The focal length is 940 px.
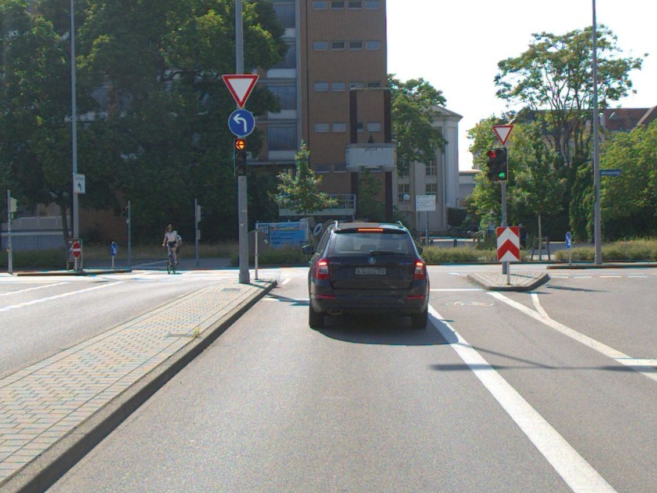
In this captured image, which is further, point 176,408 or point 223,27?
point 223,27

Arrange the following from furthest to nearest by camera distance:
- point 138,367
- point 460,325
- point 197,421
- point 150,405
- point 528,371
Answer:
point 460,325 > point 528,371 > point 138,367 > point 150,405 > point 197,421

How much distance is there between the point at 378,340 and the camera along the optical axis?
12.0 metres

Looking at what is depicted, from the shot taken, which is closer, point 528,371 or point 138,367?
point 138,367

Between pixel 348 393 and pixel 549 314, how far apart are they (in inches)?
311

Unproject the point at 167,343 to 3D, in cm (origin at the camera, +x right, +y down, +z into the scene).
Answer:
(-183, 104, 1077)

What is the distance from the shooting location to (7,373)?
8752mm

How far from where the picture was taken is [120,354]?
391 inches

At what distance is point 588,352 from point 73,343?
627cm

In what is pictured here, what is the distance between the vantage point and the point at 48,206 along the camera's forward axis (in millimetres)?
65437

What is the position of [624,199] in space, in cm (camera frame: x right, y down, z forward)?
(1688, -258, 5269)

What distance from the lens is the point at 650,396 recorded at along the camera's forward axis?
8212mm

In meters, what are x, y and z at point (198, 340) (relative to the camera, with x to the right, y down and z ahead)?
(-1.51, 1.05, 11.06)

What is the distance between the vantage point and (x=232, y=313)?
46.7 feet

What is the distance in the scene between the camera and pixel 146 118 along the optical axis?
5813 cm

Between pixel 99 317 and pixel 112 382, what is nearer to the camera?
pixel 112 382

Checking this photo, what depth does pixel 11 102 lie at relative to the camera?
2304 inches

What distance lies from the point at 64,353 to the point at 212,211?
5132 centimetres

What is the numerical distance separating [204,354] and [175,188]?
48.9 metres

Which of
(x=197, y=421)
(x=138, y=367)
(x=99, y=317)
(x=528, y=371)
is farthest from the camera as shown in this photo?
(x=99, y=317)

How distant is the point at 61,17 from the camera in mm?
67450

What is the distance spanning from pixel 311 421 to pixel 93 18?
56.5m

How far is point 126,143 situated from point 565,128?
120 feet
